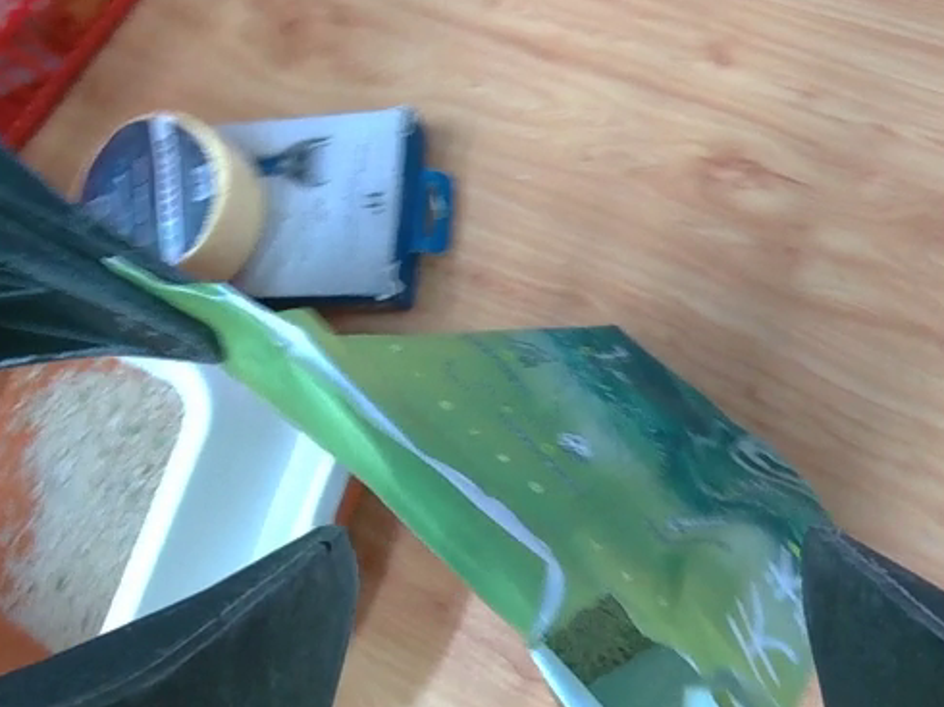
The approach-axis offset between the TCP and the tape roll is 32 cm.
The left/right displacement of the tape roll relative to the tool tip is 23 cm to the left.
